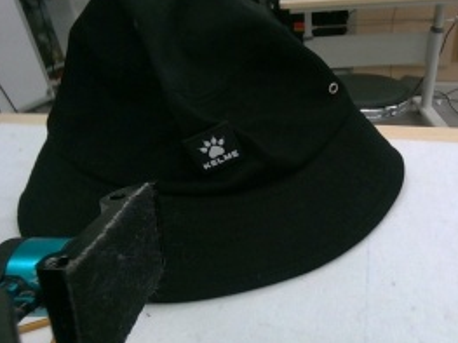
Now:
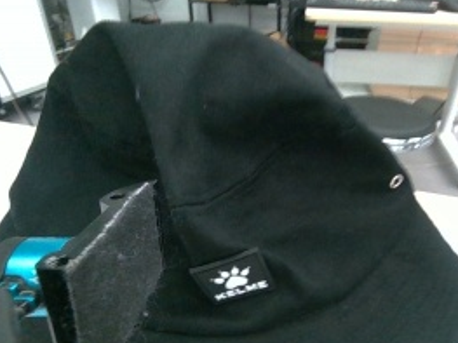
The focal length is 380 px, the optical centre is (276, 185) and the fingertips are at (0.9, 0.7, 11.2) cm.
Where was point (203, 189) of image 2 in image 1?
[188, 90]
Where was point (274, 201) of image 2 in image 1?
[241, 103]
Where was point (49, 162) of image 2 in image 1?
[76, 95]
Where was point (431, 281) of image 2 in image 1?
[367, 159]
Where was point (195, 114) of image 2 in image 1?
[176, 38]
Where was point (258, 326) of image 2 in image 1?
[236, 185]
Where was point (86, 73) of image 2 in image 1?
[96, 22]
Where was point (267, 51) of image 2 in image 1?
out of view
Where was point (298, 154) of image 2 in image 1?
[256, 70]
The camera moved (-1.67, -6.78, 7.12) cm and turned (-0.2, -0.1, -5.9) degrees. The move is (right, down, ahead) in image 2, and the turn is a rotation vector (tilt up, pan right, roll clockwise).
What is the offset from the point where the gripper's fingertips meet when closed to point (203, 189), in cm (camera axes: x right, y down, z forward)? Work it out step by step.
Same point in image 1: (188, 90)
Lens distortion: small
With the camera's turn undone = (188, 90) rotated by (0.2, 0.1, 5.9) degrees = (199, 80)
Disparity in y = 80 - 189 = -109 px
Pixels from centre = 80 - 185 = -105 px
Depth = (focal length · move down - pixels from centre · move ahead) / disparity = (380 · (-6.78) - (-105) · 7.12) / (-109) = (-2576.4 - (-747.6)) / (-109) = -1828.8 / (-109) = 16.8 cm
Right of the camera = (x - centre x) · depth / focal length = (203 - 276) · 16.8 / 380 = -3.2 cm
Down from the camera = (y - centre y) · depth / focal length = (189 - 185) · 16.8 / 380 = 0.2 cm
Offset = (right, down, depth) - fingertips = (-3.2, 0.2, 16.8) - (0.9, 0.7, 11.2) = (-4.1, -0.5, 5.6) cm
Between the fingers? no
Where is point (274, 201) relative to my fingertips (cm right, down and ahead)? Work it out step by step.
Same point in image 1: (241, 103)
Lens distortion: small
With the camera's turn undone = (241, 103) rotated by (0.2, 0.1, 5.9) degrees = (250, 98)
Disparity in y = 98 - 201 = -103 px
Pixels from centre = 98 - 185 = -87 px
Depth = (focal length · move down - pixels from centre · move ahead) / disparity = (380 · (-6.78) - (-87) · 7.12) / (-103) = (-2576.4 - (-619.44)) / (-103) = -1956.96 / (-103) = 19.0 cm
Right of the camera = (x - centre x) · depth / focal length = (274 - 276) · 19.0 / 380 = -0.1 cm
Down from the camera = (y - centre y) · depth / focal length = (201 - 185) · 19.0 / 380 = 0.8 cm
Offset = (right, down, depth) - fingertips = (-0.1, 0.8, 19.0) - (0.9, 0.7, 11.2) = (-1.0, 0.1, 7.8) cm
Between the fingers? no
